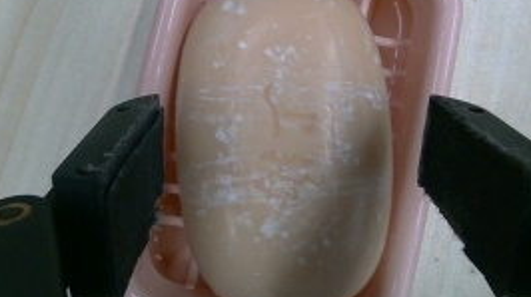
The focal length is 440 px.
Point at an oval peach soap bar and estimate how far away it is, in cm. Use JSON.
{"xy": [282, 116], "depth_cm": 10.7}
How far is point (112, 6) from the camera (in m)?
0.155
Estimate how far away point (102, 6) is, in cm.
15.5
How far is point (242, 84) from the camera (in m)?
0.108
